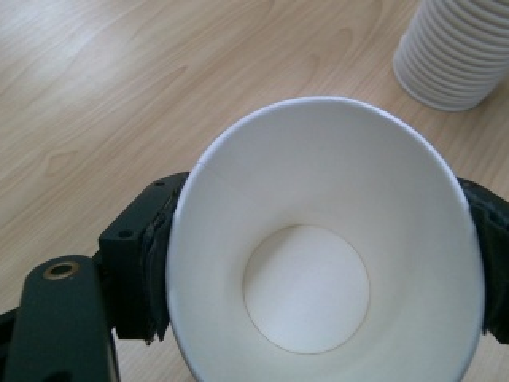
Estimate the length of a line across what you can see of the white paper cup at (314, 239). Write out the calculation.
Real span ≈ 6.9 cm
Edges: (170, 239), (476, 239)
Apparent span = 476 - 170 = 306 px
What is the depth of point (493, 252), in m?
0.073
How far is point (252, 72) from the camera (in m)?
0.243
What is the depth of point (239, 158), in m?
0.089
